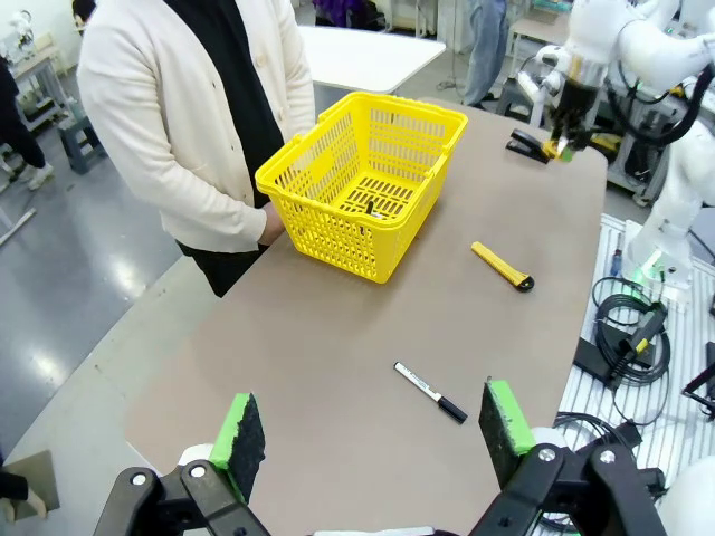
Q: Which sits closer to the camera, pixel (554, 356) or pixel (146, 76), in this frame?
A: pixel (146, 76)
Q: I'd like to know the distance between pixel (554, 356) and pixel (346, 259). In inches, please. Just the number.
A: 15.4
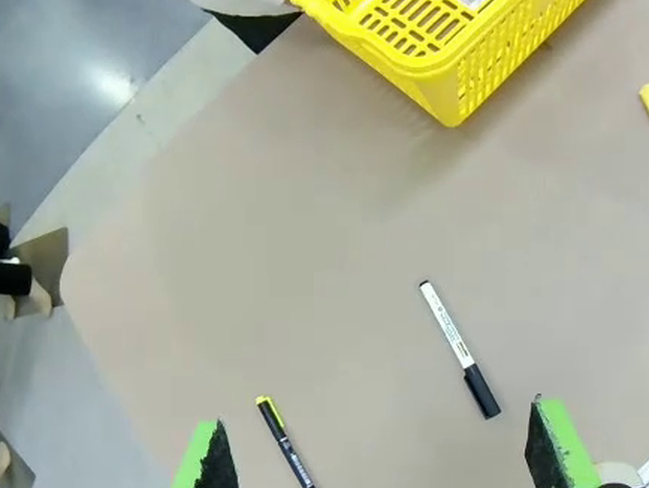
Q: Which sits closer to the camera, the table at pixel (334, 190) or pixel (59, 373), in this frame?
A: table at pixel (334, 190)
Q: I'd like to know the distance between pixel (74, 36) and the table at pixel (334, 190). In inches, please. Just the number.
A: 84.7
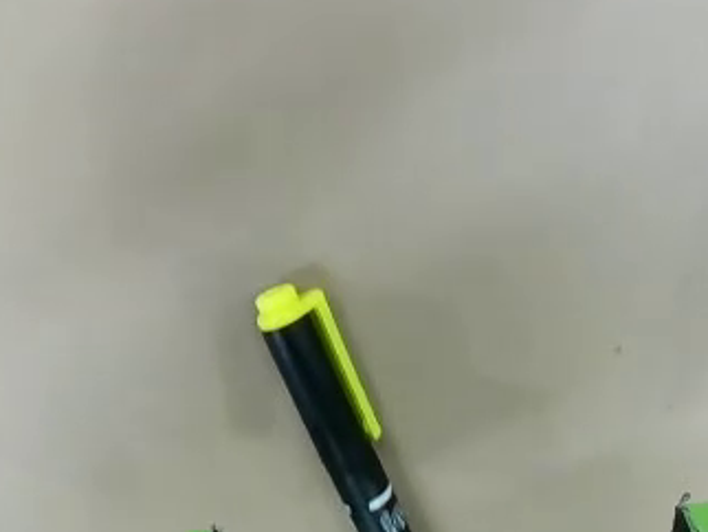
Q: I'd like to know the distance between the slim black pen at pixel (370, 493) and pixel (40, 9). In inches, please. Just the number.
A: 4.8
